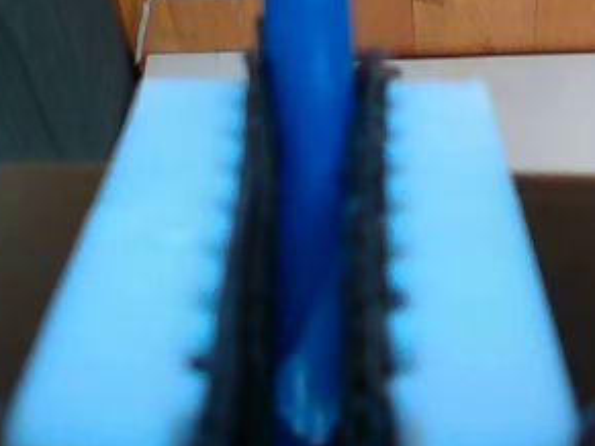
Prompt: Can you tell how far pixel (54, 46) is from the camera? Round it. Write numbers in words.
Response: One hundred fifty-five centimetres

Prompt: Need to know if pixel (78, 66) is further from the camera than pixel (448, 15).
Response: No

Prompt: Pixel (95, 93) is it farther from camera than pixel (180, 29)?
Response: No

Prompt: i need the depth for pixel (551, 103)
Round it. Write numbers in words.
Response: Two hundred nine centimetres

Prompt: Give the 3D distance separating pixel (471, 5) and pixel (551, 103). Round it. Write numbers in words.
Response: Twenty-two centimetres

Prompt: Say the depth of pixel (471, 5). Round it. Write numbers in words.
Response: Two hundred four centimetres

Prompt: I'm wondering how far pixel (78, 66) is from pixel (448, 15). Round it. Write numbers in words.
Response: Sixty-eight centimetres

